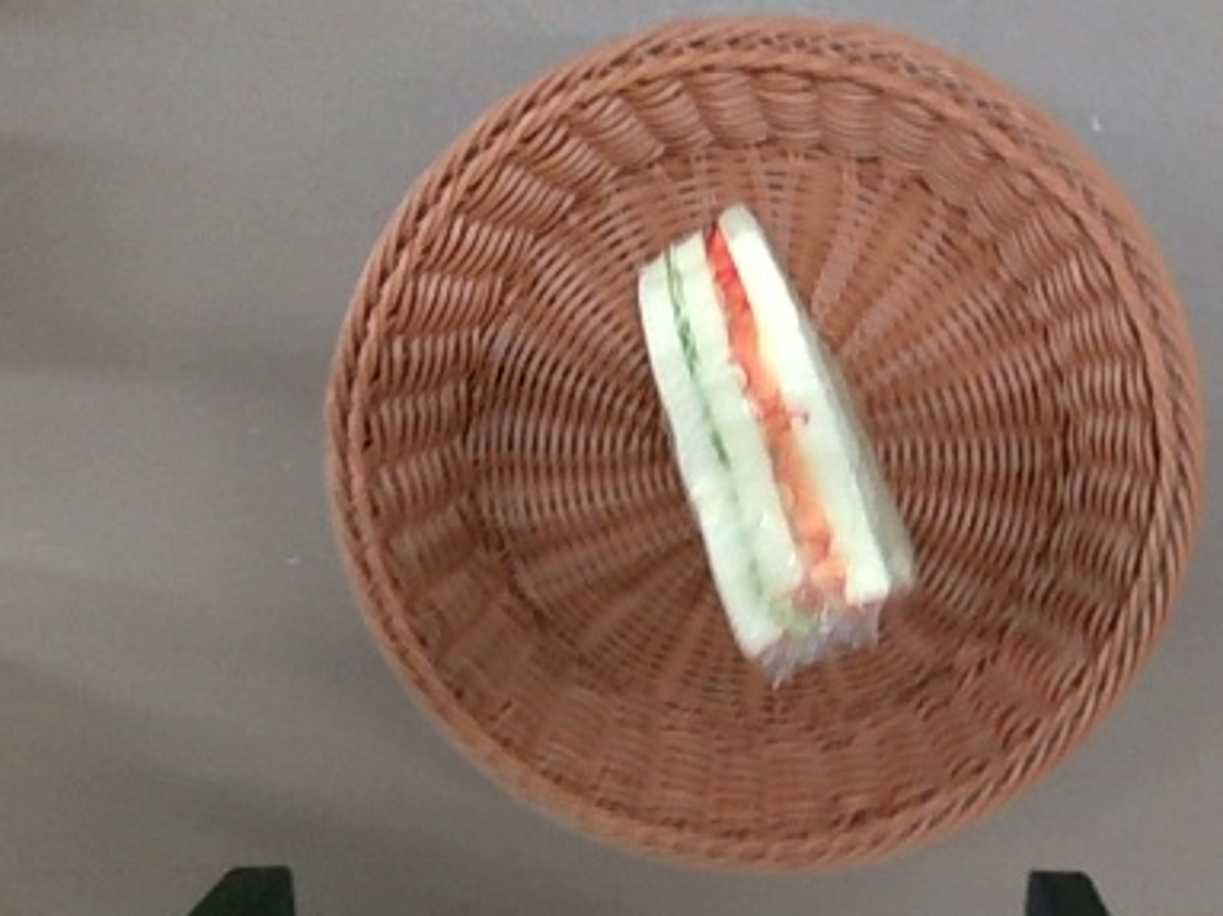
The rough woven wicker basket is approximately 287 mm in width.
By my estimate, the rough woven wicker basket is 433 mm from the camera.
